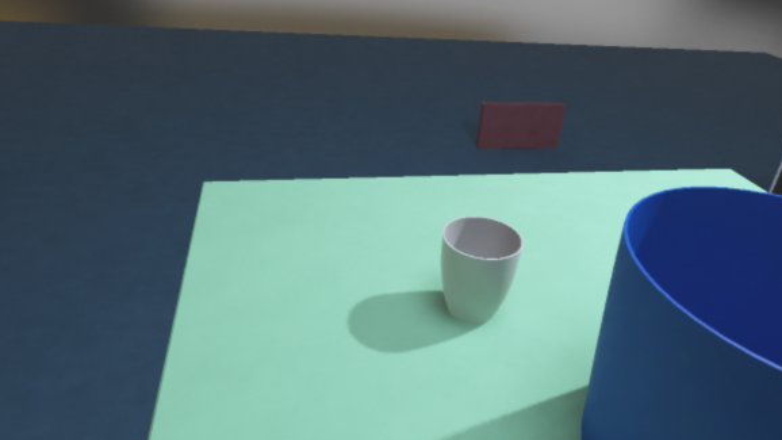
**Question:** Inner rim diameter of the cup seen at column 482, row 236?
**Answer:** 66 mm

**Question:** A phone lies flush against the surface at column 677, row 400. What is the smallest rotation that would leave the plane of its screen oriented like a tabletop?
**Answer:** 87°

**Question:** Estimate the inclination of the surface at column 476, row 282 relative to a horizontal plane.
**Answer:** 86°

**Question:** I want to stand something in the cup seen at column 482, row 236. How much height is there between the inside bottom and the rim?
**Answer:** 74 mm

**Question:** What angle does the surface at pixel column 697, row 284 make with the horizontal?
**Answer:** 86°

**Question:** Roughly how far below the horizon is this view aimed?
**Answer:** 30°

